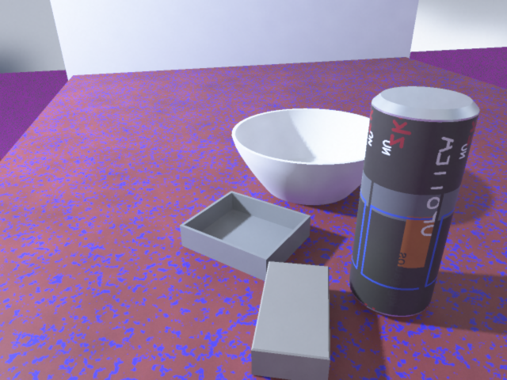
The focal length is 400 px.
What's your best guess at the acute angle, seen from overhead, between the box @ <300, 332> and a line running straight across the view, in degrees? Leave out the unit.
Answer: 81
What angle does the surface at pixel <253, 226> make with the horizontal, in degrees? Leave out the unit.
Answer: 0
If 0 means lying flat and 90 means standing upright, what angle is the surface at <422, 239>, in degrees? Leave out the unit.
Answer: 90
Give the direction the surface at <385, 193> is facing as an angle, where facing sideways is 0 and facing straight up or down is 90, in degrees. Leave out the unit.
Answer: 0
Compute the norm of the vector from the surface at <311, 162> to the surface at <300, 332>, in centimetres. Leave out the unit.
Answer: 25.4
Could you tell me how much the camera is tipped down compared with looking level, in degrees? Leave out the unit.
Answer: 28
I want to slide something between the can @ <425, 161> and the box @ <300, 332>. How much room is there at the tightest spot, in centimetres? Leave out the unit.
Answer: 1.5
